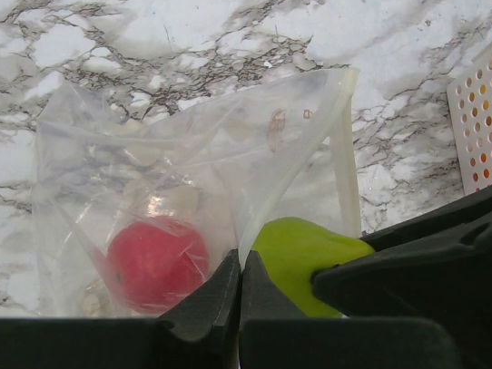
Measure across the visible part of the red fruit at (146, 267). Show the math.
Real size ~ 7.3 cm
Endpoints: (116, 291), (196, 231)
Apparent size = sqrt((196 - 116)**2 + (291 - 231)**2) = 100 px
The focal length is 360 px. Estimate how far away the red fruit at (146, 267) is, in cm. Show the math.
Depth = focal length * real size / apparent size = 360 * 7.3 / 100 = 26.3 cm
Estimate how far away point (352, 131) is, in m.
0.359
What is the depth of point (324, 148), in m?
0.355
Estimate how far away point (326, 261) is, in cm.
15.7
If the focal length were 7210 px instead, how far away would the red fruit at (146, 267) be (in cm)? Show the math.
Depth = focal length * real size / apparent size = 7210 * 7.3 / 100 = 526.3 cm
